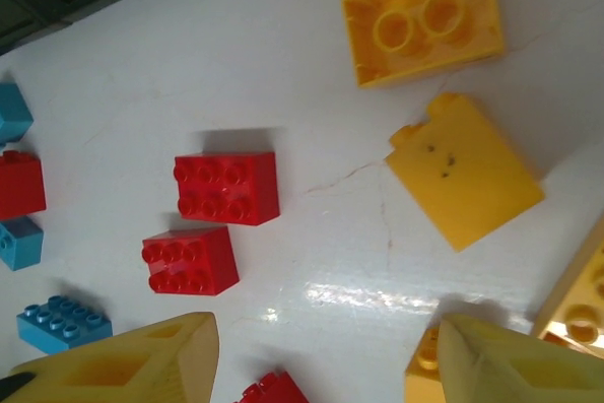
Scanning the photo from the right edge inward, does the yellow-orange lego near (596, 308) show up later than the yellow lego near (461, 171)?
no
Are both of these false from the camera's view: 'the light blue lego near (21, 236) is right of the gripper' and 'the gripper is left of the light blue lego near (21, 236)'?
yes
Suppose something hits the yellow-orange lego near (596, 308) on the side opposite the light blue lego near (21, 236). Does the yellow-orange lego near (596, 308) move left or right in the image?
left
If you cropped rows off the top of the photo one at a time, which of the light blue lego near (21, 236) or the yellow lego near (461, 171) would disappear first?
the yellow lego
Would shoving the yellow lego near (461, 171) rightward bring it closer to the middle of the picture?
no
